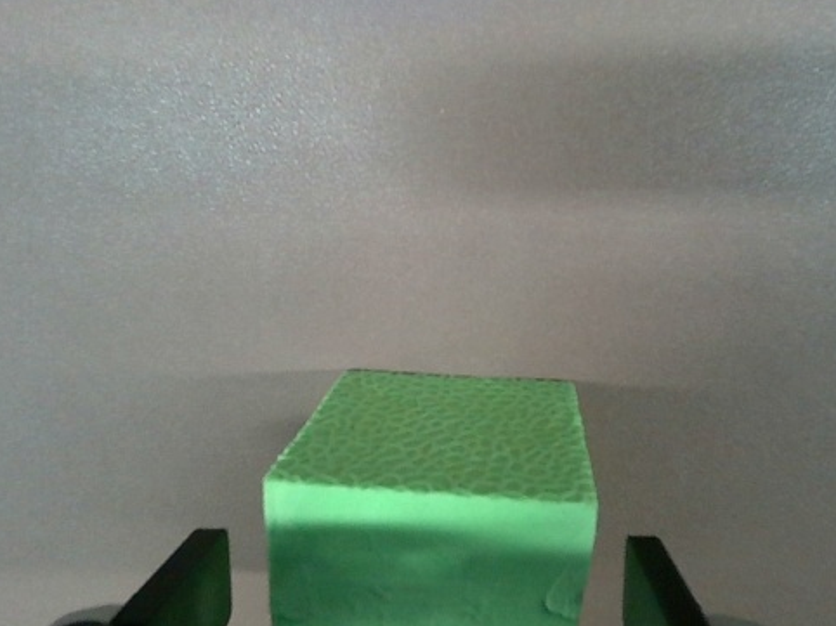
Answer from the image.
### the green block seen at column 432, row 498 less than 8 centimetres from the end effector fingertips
Yes.

